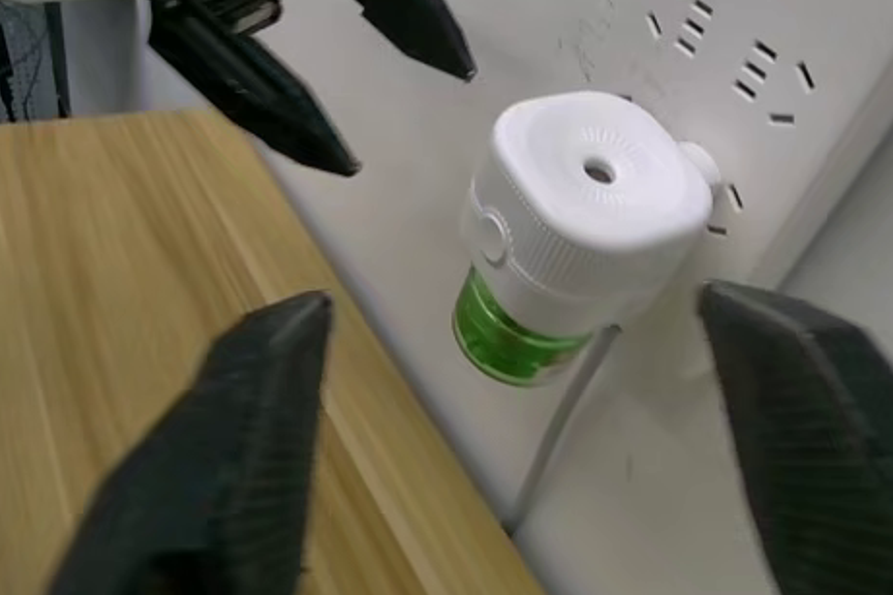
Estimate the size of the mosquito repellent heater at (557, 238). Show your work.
Physical size ~ 8.8 cm
Endpoints: (474, 363), (643, 110)
Size in the image = sqrt((643 - 474)**2 + (363 - 110)**2) = 304 px
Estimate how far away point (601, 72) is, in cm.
25.6
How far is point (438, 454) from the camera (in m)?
0.436
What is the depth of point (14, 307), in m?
0.450
